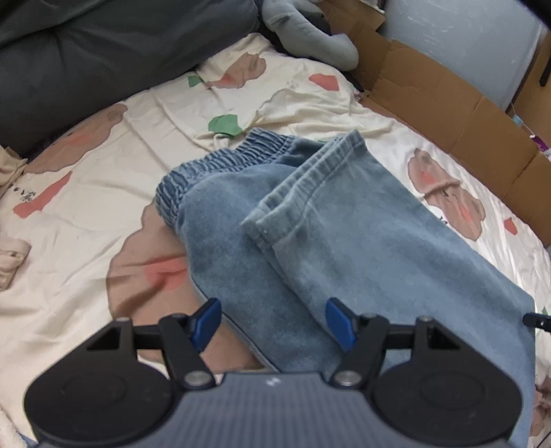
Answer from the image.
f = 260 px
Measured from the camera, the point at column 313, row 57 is 0.481 metres away.
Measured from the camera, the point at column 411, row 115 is 0.608 metres away.
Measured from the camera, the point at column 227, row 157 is 0.235 metres away.
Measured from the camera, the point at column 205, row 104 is 0.368 metres away.
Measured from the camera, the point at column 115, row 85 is 0.330 metres away.
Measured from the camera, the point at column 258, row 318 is 0.172 metres away.
